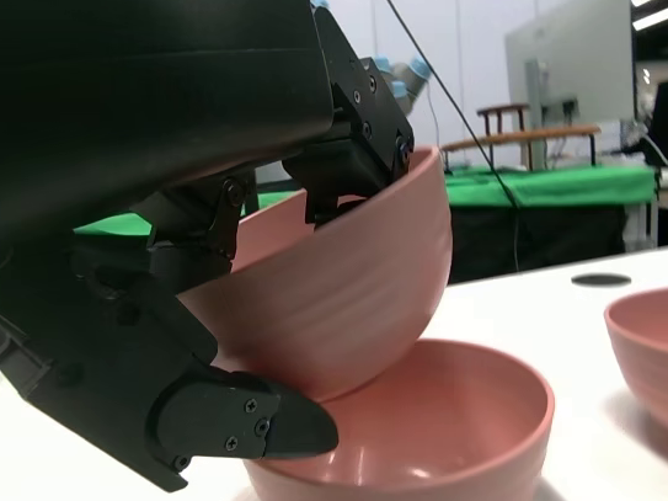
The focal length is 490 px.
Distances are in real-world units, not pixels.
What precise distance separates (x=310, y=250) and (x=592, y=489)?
0.576 ft

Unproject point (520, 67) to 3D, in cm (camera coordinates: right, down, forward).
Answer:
(60.4, -59.2, 156.6)

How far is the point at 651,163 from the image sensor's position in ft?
4.427

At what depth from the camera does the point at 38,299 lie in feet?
0.258

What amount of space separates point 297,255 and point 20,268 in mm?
57

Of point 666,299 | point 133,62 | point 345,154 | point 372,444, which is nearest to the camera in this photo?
point 133,62

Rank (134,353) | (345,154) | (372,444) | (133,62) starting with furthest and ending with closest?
1. (372,444)
2. (345,154)
3. (134,353)
4. (133,62)

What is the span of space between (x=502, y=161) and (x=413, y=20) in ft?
2.789

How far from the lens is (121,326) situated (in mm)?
89

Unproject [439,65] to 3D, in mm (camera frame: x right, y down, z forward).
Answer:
(425, -741, 1957)

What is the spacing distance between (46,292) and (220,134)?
39 millimetres

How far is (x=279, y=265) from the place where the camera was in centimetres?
11.7

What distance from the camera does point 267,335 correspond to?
128mm

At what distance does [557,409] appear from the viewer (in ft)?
0.890

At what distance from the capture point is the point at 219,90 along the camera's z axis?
73 millimetres

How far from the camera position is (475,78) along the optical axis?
196.2 centimetres

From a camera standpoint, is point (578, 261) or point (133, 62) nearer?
point (133, 62)

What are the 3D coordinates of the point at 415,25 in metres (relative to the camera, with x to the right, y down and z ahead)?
(0.324, -0.898, 1.946)

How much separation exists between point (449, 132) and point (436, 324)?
154.9 cm

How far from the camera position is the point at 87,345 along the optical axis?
85mm

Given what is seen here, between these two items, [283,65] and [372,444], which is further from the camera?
[372,444]

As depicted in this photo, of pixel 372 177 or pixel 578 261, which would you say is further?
pixel 578 261

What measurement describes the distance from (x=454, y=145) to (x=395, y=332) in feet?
3.967
